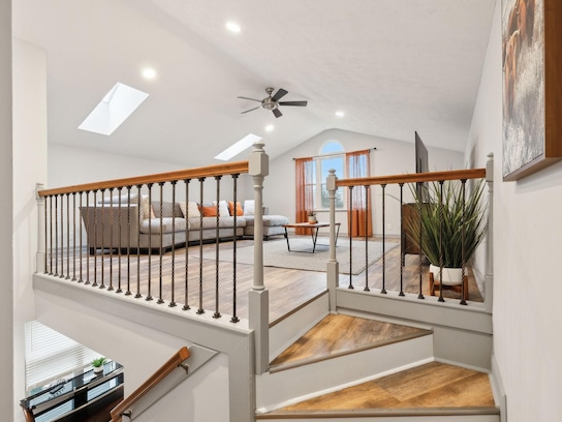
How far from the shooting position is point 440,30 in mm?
2127

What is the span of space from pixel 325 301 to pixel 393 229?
5.16m

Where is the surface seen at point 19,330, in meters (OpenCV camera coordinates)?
(-2.57, 1.17, 2.93)

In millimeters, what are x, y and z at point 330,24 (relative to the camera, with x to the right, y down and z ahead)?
(394, -1505, 2506)

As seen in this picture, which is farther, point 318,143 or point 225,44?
point 318,143

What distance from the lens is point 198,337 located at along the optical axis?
5.38 feet

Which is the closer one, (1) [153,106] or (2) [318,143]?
(1) [153,106]

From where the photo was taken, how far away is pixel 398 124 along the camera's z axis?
16.9 ft

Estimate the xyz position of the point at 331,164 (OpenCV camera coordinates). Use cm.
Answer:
(122, -112, 758)

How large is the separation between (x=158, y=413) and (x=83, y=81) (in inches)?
155

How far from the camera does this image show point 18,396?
3.38 meters

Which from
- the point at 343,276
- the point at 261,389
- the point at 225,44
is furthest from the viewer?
the point at 225,44

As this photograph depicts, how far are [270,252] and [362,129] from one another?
12.2ft

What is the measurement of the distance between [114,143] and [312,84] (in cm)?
357

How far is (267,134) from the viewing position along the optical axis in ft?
22.9

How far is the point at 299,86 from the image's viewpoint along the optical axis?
467cm

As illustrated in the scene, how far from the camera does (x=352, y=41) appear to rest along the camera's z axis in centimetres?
268

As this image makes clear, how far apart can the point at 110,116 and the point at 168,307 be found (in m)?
4.44

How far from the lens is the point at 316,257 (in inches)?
157

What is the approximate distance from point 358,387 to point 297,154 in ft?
22.4

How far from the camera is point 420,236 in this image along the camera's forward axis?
2111 millimetres

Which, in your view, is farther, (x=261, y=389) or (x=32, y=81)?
(x=32, y=81)

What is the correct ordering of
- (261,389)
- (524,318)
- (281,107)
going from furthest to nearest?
(281,107)
(261,389)
(524,318)
